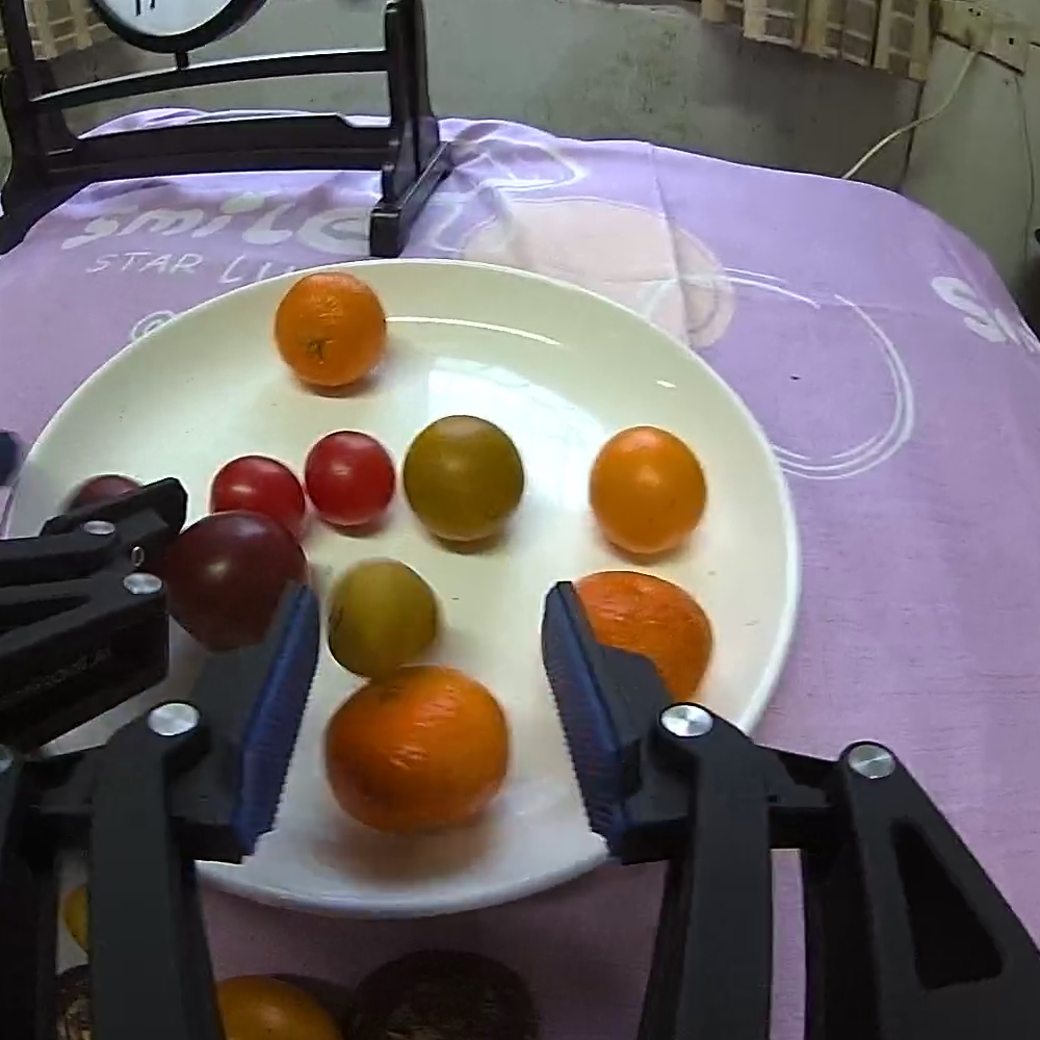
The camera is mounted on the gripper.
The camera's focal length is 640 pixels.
How wide is the green-orange fruit from the gripper's point of view (cm)? Digits only.
Answer: 3.7
Does the width of the small orange tomato exceed 2 cm? Answer yes or no.
Answer: yes
Which is nearer to the camera, would you say: the large orange or the white plate?
Answer: large orange
The purple tablecloth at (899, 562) is how far from the large orange at (417, 749) (cm)? Digits only.
Answer: 18.3
Quick one: depth of the green-orange fruit (cm)? Digits only.
Answer: 18.7
How far off is the small orange tomato from whoever took this picture (cm)? Digits only.
Answer: 18.3
Guess how far the purple tablecloth is from the lens. Measure in cm. Digits only.
Answer: 18.4
